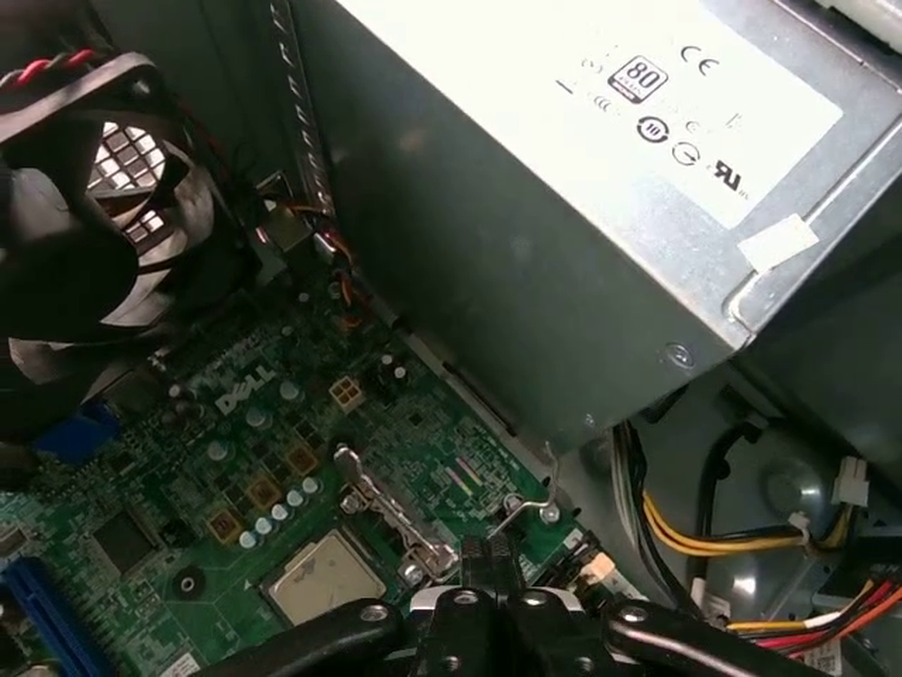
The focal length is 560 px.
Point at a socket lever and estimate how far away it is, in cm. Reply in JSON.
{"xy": [522, 509], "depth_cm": 21.9}
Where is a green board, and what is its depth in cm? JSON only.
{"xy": [424, 425], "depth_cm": 23.3}
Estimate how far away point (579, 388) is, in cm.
15.9
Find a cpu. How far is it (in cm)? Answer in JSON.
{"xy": [326, 581], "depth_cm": 20.5}
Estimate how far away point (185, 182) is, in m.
0.172
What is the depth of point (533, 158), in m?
0.109
